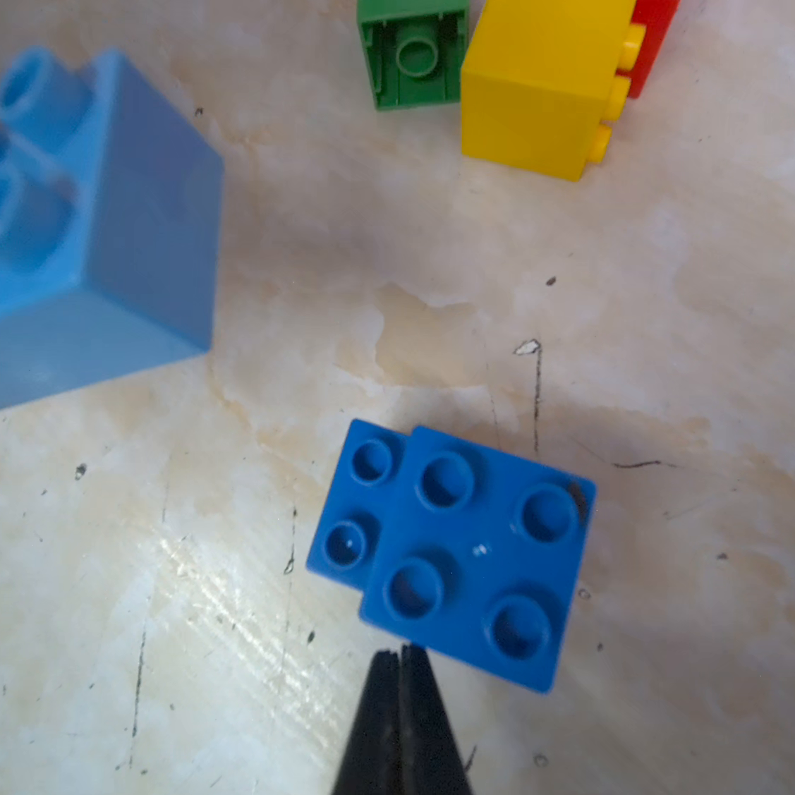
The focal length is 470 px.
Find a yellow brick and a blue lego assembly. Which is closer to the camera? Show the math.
Yellow brick: pixel (547, 54), depth ~ 12.5 cm
Blue lego assembly: pixel (16, 280), depth ~ 5.4 cm
Comparison: 5.4 < 12.5
Answer: blue lego assembly
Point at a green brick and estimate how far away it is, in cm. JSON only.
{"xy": [415, 37], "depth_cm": 14.2}
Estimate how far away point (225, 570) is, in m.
0.140
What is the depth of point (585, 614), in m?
0.126
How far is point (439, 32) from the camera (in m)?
0.146
